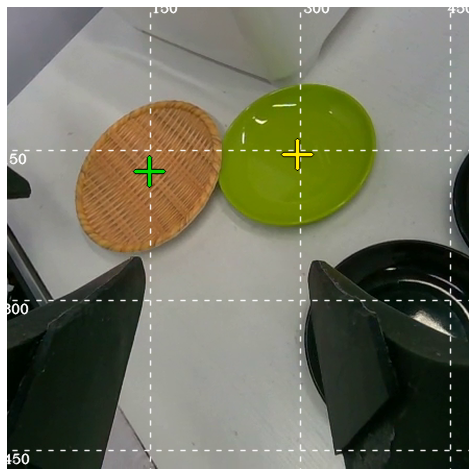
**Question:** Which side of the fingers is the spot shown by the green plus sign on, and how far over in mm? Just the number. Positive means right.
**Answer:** -98

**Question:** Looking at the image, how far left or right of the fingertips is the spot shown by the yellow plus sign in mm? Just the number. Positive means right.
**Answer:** 57

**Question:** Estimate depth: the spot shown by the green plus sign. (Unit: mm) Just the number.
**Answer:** 447

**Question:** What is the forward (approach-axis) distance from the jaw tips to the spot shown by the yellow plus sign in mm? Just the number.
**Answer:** 219

